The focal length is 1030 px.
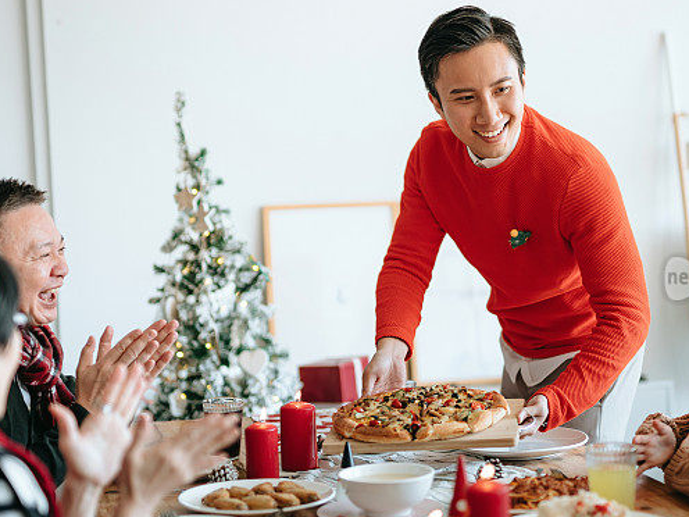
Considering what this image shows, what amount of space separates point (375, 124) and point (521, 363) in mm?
2099

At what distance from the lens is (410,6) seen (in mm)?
4737

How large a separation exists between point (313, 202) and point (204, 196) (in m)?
0.72

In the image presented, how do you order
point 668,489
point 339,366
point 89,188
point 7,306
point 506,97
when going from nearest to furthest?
point 7,306 < point 668,489 < point 506,97 < point 339,366 < point 89,188

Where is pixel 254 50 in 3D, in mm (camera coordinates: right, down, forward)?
(-399, -931, 4676)

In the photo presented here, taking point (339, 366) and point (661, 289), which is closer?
point (339, 366)

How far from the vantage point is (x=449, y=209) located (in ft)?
9.28

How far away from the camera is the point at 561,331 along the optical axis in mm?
2765

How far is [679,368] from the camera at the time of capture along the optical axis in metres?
4.77

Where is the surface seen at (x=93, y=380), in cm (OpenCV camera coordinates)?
(-55, 27, 229)

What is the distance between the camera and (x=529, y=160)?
2.60 m

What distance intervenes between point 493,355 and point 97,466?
11.3ft

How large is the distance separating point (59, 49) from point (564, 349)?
280cm

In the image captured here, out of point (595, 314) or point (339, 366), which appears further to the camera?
point (339, 366)

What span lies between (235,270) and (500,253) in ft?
5.17

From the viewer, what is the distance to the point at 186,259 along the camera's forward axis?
13.3ft

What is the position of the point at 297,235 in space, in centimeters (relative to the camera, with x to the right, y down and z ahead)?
(-21, -10, 464)

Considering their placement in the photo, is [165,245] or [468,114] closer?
[468,114]

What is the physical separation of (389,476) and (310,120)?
122 inches

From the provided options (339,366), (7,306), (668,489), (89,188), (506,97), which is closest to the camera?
(7,306)

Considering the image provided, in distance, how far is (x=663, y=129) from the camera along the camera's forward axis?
190 inches

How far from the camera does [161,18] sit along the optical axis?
4.61 m

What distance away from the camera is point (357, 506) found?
174 cm
